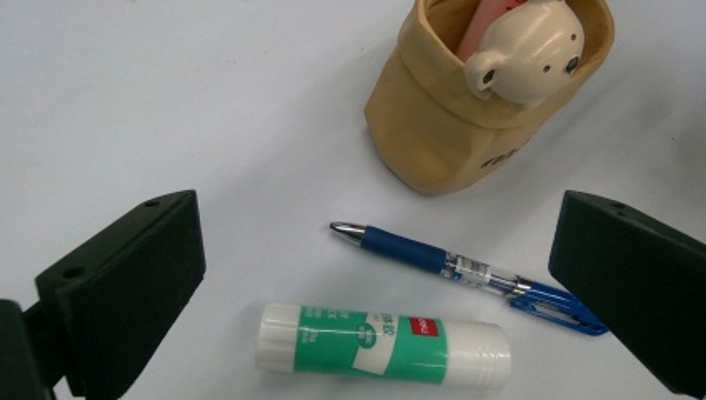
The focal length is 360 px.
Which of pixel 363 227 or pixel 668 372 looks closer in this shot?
pixel 668 372

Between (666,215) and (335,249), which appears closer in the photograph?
(335,249)

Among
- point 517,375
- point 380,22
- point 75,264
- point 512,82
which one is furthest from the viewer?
point 380,22

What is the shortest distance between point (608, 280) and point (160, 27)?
0.236 m

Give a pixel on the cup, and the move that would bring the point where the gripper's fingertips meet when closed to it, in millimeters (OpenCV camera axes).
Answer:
[433, 142], offset (23, -26, 37)

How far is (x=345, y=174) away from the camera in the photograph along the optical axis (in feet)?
0.603

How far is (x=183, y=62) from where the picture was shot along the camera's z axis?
0.196 meters

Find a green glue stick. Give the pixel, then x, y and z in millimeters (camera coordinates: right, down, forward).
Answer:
[383,345], at (11, 54, 133)

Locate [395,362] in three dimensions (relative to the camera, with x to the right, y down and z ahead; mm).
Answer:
(16, 60, 133)

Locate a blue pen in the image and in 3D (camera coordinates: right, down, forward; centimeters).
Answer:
(450, 264), at (4.4, 2.9, 16.3)

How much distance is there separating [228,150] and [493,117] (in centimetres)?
12.4

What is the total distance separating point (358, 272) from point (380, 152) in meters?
0.059

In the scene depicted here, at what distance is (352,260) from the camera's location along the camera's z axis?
0.552 ft

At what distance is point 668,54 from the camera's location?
0.246 meters

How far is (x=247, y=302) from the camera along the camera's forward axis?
0.156 m

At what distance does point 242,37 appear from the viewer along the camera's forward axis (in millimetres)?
207

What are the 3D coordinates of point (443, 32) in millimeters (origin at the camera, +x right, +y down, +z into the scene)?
(41, -77, 165)

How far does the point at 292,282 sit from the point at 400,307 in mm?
50

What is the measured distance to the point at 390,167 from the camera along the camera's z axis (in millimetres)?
178

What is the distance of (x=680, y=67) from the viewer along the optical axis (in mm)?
243
